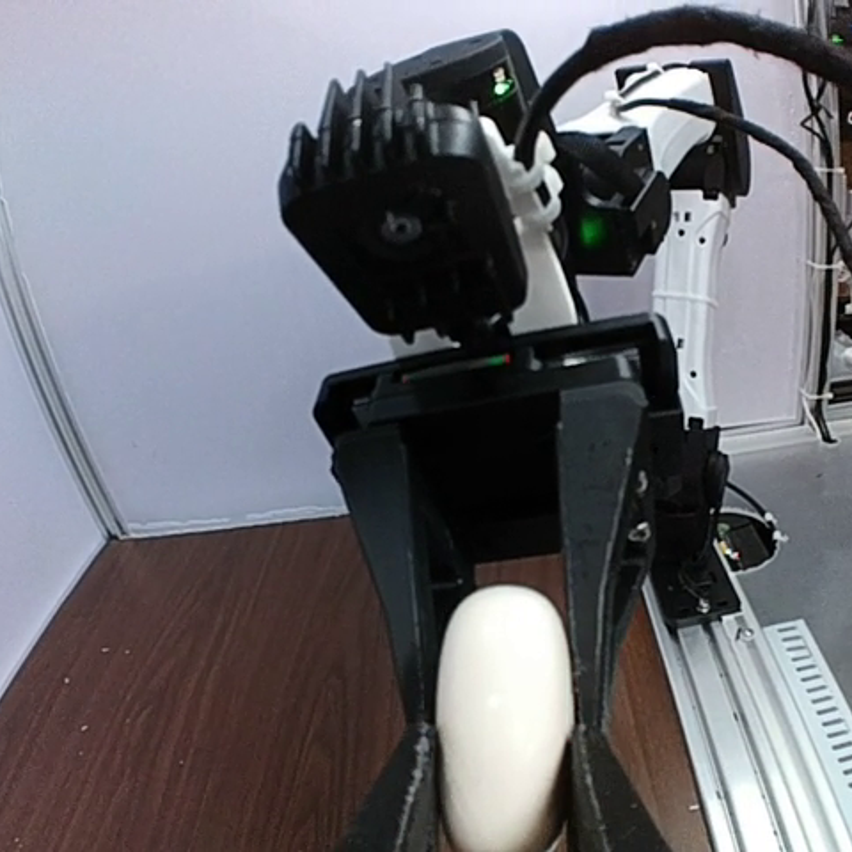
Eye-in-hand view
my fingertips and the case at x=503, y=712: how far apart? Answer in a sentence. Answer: The case at x=503, y=712 is 1.5 cm away.
